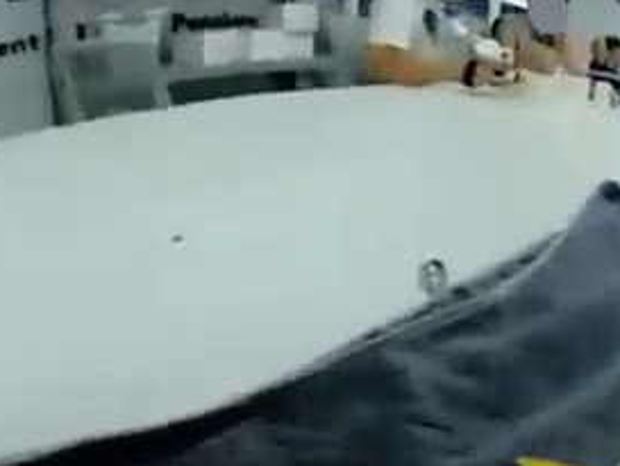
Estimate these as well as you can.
closer one? the grey towel at (346, 458) / the white table at (121, 228)
=> The grey towel.
What distance separates the spot at pixel (76, 217) from the camera?
=> 17.3 in.
Please compare the spot at pixel (151, 46) and the spot at pixel (57, 135) and say which is nearer to the camera.
=> The spot at pixel (57, 135).
